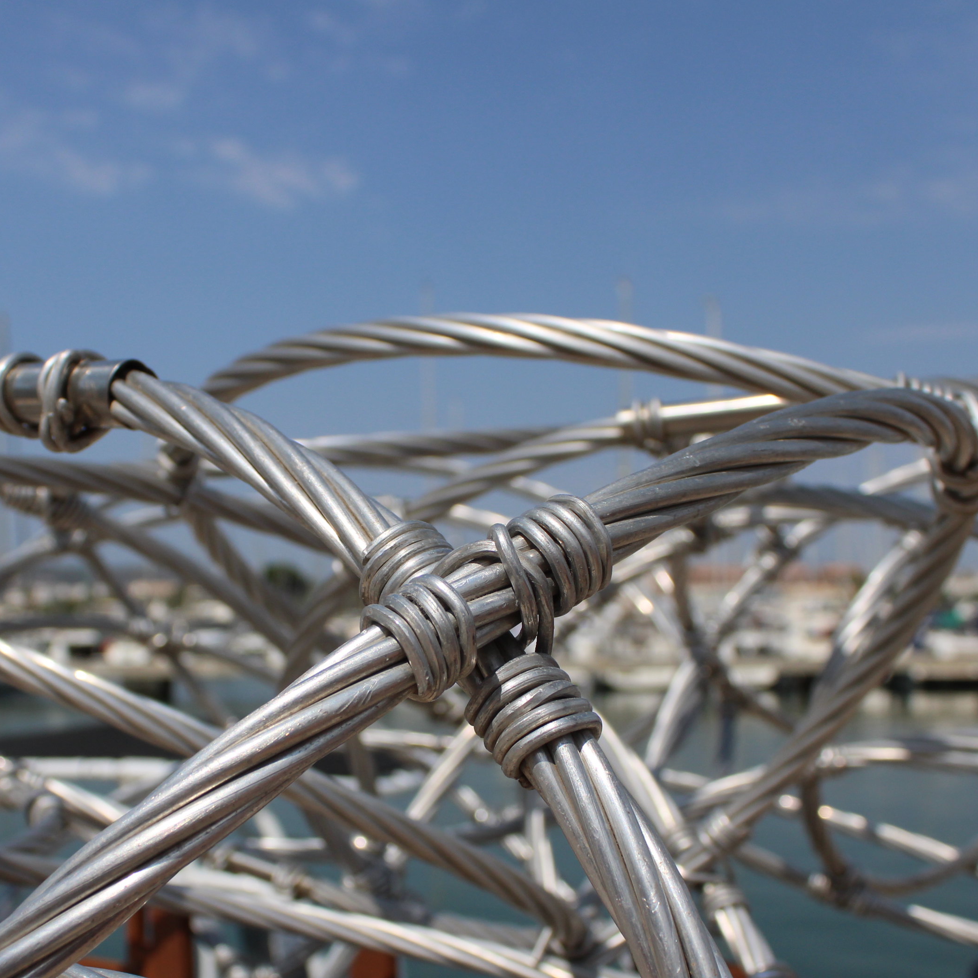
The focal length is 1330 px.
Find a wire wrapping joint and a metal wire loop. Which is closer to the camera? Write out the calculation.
Wire wrapping joint: at (56, 396), depth ≈ 58.4 cm
Metal wire loop: at (555, 567), depth ≈ 47.8 cm
Comparison: 47.8 < 58.4
Closer: metal wire loop
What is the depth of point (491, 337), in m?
0.76
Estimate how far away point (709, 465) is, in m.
0.50
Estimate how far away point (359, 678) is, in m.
0.46
